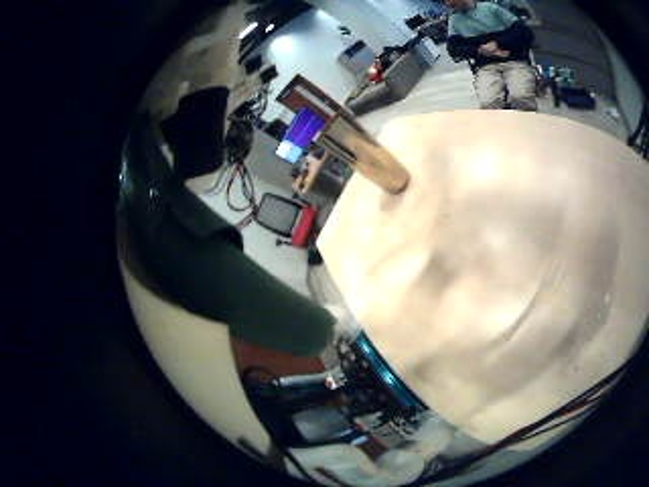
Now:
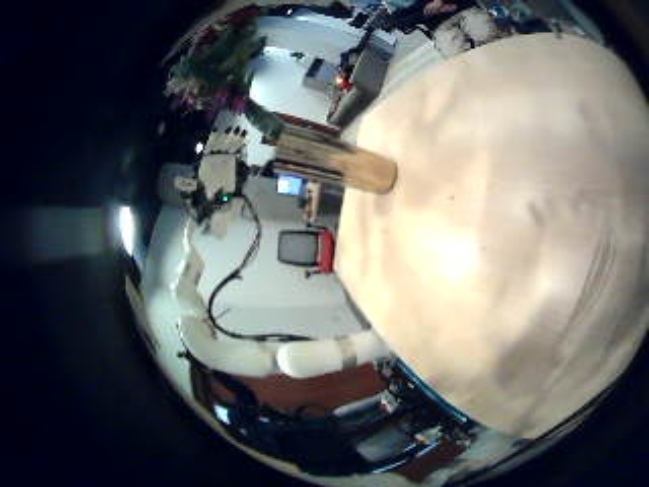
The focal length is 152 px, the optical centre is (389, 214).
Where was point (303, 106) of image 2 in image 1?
[328, 80]
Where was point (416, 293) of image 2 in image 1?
[399, 279]
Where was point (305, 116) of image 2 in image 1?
[326, 90]
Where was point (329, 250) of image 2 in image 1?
[307, 226]
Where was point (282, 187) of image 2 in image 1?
[283, 151]
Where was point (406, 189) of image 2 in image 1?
[412, 198]
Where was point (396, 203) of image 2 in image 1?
[399, 206]
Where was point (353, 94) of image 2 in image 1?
[381, 88]
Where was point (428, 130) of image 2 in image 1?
[447, 159]
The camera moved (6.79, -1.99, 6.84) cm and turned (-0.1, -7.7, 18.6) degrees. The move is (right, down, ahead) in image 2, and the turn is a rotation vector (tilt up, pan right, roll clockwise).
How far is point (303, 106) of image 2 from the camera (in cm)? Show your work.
Match in image 1: (328, 80)
Lens distortion: too large to triangulate
Depth by eye ~ 285.4 cm
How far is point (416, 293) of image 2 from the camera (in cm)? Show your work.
Match in image 1: (399, 279)
Lens distortion: small
With the camera's turn undone = (399, 279) rotated by (0.1, 7.7, -18.6) degrees = (440, 270)
Disparity in x = 440 - 416 = 24 px
Pixels from centre = 440 - 389 = 51 px
Depth = (focal length * move right - pixels from centre * move ahead) / disparity = (152 * 6.79 - 51 * 6.84) / 24 = (1032.08 - 348.84) / 24 = 683.24 / 24 = 28.5 cm
